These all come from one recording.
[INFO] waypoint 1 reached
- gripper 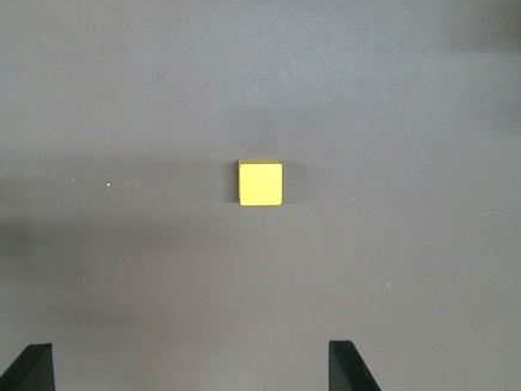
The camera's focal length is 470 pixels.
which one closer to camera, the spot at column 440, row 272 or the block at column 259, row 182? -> block at column 259, row 182
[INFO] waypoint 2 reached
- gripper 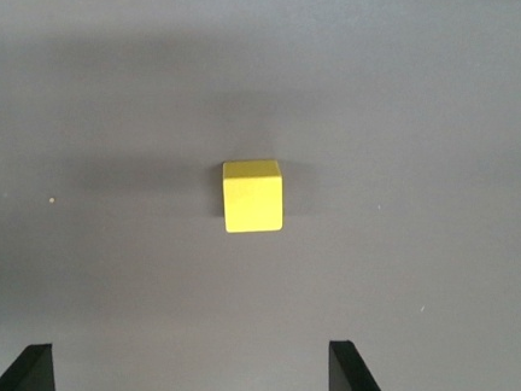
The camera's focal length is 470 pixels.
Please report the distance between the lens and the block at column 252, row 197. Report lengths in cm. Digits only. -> 39.7
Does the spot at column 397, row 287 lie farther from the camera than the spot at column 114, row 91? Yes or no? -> yes
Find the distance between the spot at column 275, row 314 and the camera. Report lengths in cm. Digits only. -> 49.8
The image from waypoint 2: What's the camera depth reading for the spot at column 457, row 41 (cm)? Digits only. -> 40.4
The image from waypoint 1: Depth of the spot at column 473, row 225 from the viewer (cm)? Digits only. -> 63.2
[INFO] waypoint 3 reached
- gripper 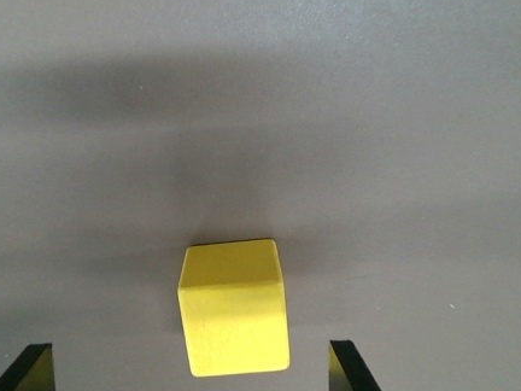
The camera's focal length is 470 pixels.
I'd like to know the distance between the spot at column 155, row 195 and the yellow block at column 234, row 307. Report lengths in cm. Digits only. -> 7.4
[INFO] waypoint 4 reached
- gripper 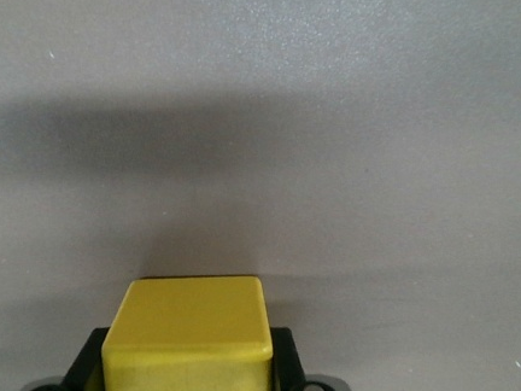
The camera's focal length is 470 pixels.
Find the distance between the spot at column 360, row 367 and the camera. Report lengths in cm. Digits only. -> 19.0
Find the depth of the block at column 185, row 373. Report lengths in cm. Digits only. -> 13.1
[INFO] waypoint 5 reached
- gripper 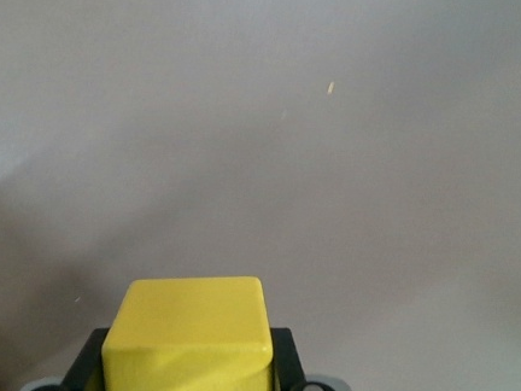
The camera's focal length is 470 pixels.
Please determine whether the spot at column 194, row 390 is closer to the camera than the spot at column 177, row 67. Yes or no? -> yes
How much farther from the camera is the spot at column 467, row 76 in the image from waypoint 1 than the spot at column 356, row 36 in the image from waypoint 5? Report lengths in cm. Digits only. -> 20.2
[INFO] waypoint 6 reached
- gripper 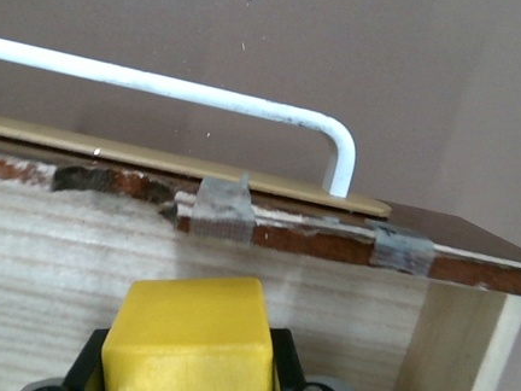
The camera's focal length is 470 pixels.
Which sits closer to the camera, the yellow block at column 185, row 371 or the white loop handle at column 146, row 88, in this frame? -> yellow block
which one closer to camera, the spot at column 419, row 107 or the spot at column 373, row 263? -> spot at column 373, row 263
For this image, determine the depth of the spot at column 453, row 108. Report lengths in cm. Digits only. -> 34.1
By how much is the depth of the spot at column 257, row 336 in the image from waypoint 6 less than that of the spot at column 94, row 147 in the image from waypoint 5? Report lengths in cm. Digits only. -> 25.9
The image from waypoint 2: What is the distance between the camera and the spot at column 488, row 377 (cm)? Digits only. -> 54.4
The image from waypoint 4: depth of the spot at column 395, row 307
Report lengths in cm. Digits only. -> 18.4
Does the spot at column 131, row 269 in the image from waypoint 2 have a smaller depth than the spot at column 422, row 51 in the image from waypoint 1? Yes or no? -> yes
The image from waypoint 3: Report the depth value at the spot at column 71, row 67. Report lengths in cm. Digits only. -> 22.6
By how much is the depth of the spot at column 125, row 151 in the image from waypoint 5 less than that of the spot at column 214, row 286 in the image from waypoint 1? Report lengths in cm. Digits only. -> 22.2
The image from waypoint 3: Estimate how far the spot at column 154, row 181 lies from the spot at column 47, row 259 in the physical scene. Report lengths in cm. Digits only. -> 8.0
